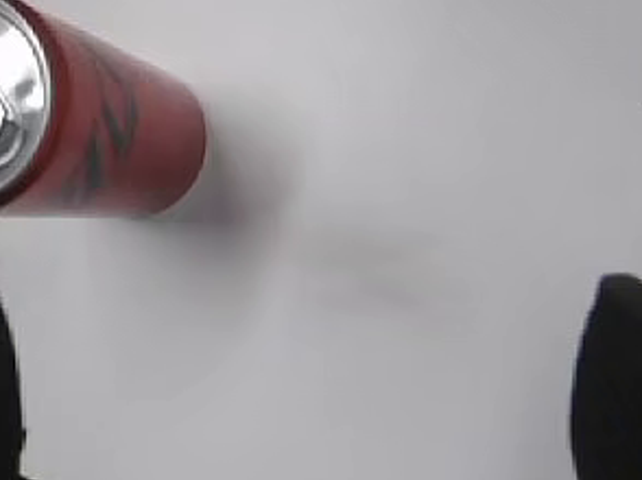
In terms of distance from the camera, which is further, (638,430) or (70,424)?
(70,424)

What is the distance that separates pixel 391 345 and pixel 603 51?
12.5 cm

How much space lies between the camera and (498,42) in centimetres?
37.1

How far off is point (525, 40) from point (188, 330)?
15.8 centimetres

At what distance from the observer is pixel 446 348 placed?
0.375m

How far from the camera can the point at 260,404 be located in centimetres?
38.5

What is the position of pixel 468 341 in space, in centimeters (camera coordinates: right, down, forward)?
(5.1, 3.5, 37.3)

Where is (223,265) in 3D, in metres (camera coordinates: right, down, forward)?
(-0.035, 0.009, 0.387)

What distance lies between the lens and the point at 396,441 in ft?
1.239

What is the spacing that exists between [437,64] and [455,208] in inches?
2.01

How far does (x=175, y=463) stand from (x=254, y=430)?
3.1cm

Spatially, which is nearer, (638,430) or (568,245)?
(638,430)

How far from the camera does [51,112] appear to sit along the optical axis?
248mm

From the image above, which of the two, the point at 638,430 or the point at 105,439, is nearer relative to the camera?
the point at 638,430

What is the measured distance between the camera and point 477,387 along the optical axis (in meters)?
0.373

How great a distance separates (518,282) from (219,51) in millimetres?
135

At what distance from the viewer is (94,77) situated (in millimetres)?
276

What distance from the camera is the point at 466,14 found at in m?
0.372

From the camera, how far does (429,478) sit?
0.376 meters

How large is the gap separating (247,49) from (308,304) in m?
0.095

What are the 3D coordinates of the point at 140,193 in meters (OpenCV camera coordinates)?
(-0.056, -0.015, 0.332)
